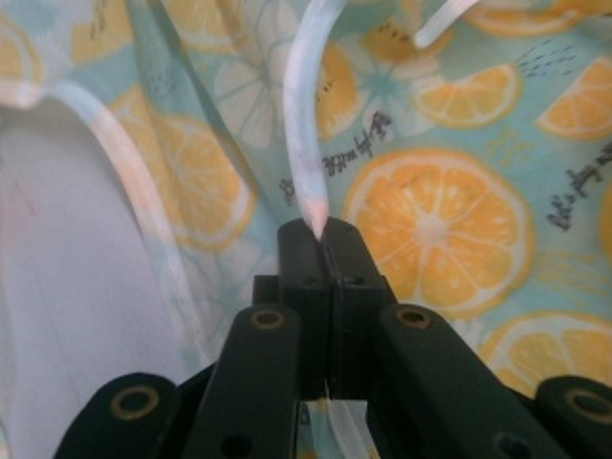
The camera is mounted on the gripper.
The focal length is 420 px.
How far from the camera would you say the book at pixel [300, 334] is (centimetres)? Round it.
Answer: I don't see the book anywhere in the frame.
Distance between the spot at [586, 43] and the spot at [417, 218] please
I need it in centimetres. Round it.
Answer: 8 centimetres.
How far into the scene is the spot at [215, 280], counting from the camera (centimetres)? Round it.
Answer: 13 centimetres.
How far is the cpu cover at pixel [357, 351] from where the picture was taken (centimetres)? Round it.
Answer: I don't see the cpu cover anywhere in the frame.
